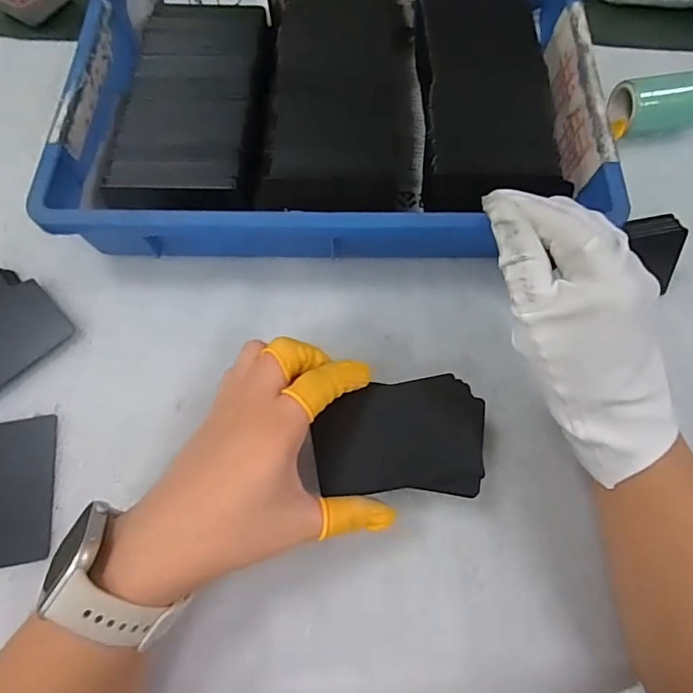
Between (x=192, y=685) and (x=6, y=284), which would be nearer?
(x=192, y=685)

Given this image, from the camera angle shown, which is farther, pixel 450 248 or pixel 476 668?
pixel 450 248

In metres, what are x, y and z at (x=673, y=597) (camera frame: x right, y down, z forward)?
(0.167, 0.128, 0.244)

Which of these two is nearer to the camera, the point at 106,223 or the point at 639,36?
the point at 106,223

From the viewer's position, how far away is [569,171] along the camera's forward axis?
1.102ft

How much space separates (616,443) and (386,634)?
16.2 cm

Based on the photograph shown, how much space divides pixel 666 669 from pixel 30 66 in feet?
2.056

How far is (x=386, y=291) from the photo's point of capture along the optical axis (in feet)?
1.138

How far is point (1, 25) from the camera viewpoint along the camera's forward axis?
0.434m

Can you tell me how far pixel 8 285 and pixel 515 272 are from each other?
1.097ft

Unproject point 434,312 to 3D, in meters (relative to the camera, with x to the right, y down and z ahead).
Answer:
(0.063, -0.025, 0.340)

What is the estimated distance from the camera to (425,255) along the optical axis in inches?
13.96

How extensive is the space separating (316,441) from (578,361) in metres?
0.139

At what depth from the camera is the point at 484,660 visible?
0.867 feet

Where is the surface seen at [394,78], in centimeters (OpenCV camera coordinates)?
(4.2, -23.0, 39.8)

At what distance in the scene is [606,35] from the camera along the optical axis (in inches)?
17.44

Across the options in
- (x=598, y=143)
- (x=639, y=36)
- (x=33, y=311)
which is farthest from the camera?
(x=639, y=36)

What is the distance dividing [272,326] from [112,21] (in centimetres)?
26.8

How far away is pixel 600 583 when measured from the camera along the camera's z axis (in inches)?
10.46

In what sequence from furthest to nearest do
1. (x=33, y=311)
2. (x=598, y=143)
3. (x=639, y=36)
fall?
(x=639, y=36) > (x=33, y=311) > (x=598, y=143)

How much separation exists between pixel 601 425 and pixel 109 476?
0.899 feet

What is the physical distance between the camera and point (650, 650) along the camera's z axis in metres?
0.251

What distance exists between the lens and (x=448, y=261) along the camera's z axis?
353 millimetres
